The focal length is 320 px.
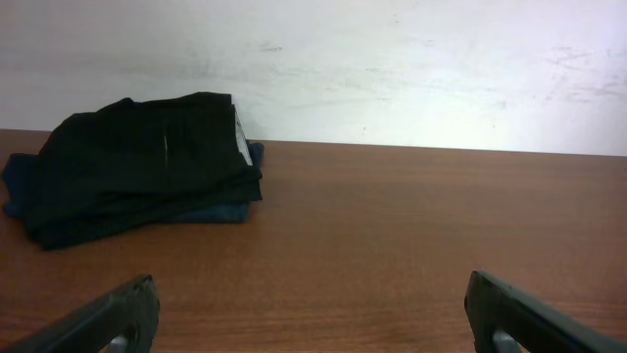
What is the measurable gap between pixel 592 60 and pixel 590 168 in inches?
8.13

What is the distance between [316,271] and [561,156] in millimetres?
633

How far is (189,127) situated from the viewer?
0.47 metres

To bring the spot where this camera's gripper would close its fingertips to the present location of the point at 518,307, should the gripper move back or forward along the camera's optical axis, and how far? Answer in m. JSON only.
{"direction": "back", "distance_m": 0.024}

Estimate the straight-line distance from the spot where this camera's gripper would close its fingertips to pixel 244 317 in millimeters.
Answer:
218

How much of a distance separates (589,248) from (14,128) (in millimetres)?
962

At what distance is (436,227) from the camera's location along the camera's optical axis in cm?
42.0

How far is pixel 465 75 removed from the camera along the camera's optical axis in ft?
1.94

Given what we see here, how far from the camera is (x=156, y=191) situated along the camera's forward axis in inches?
13.88

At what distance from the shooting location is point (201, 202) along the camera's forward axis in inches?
14.73

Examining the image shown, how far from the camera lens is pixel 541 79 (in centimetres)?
60.1

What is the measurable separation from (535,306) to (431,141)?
2.041 ft

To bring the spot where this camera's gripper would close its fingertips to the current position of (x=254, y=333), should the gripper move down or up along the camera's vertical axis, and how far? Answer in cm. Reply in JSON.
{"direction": "down", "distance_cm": 10.0}

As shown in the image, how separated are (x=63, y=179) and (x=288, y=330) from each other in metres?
0.29

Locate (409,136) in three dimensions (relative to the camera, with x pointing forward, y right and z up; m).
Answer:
(0.646, 0.193, 0.082)

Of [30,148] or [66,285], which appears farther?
[30,148]

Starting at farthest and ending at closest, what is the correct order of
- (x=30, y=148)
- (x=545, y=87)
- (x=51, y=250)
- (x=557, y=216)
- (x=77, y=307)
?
(x=545, y=87), (x=30, y=148), (x=557, y=216), (x=51, y=250), (x=77, y=307)

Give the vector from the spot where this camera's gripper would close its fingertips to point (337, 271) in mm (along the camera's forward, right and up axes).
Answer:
(245, 25, -67)

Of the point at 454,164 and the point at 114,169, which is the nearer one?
the point at 114,169

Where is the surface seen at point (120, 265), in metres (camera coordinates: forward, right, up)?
(0.324, -0.200, -0.090)

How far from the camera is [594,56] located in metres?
0.58

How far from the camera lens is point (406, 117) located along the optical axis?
2.052 ft

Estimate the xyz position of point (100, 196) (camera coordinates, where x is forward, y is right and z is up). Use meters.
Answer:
(0.340, -0.231, -0.021)

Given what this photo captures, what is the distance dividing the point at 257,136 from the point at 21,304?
0.43 m

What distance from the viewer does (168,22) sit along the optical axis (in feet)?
1.72

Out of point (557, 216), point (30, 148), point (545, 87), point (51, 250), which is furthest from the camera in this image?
point (545, 87)

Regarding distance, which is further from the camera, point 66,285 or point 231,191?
point 231,191
